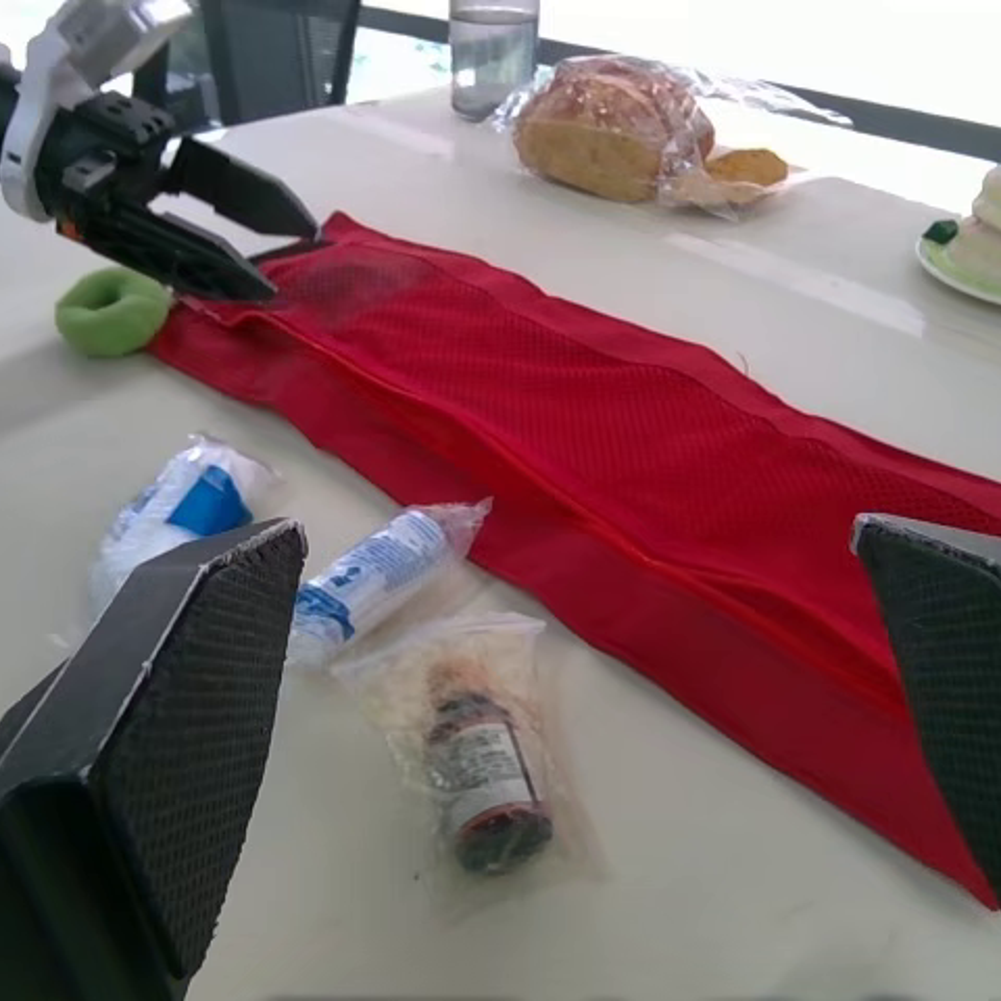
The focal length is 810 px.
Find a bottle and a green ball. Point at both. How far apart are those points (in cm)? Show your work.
Bottle: pixel (495, 32), depth ≈ 70.2 cm
Green ball: pixel (115, 311), depth ≈ 42.3 cm
Gap in the image plane ≈ 36.7 cm
Depth gap = 70.2 − 42.3 = 27.9 cm
Distance = √(gap in the image plane² + depth gap²) = √(36.7² + 27.9²) = 46.1 cm
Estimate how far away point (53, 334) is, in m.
0.443
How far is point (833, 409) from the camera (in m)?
0.384
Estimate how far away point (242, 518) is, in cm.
31.3
